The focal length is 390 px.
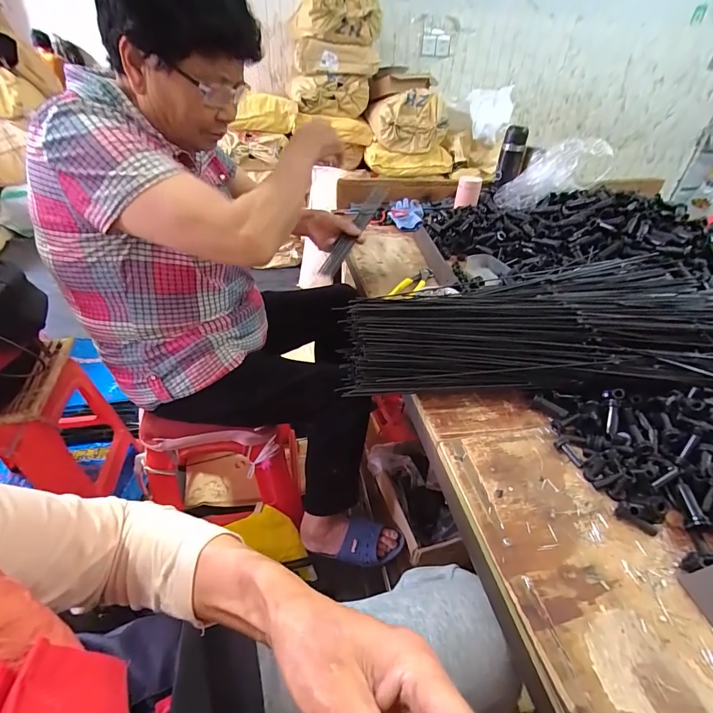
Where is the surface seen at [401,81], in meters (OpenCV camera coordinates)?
(0.220, -1.352, 1.891)

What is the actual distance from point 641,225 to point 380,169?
158.0cm

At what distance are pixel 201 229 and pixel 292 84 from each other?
2068 millimetres

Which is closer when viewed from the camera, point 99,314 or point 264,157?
point 99,314

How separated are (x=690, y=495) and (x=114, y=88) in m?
0.916

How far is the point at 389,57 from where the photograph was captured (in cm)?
222.9

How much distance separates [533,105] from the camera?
2339 mm

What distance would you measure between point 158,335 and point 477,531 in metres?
0.612

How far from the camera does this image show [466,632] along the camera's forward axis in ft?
1.205

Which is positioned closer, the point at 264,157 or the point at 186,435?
the point at 186,435

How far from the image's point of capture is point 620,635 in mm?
328

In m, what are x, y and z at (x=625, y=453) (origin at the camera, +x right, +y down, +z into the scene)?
(0.311, 0.112, 0.450)

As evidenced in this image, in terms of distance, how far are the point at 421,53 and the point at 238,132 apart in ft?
3.838

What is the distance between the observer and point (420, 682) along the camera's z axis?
177mm

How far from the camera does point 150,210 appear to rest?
530 millimetres

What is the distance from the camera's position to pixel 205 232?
543 millimetres

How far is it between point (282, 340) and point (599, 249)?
2.505 ft

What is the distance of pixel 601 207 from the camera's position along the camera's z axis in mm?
815

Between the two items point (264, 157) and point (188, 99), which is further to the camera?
point (264, 157)

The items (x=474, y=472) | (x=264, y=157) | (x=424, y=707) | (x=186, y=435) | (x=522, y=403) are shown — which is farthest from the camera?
(x=264, y=157)

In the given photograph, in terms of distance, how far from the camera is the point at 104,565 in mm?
317

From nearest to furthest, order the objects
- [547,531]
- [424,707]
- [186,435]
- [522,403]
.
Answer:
[424,707], [547,531], [522,403], [186,435]

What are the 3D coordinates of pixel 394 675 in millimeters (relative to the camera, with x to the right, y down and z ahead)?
(18, 151, 183)
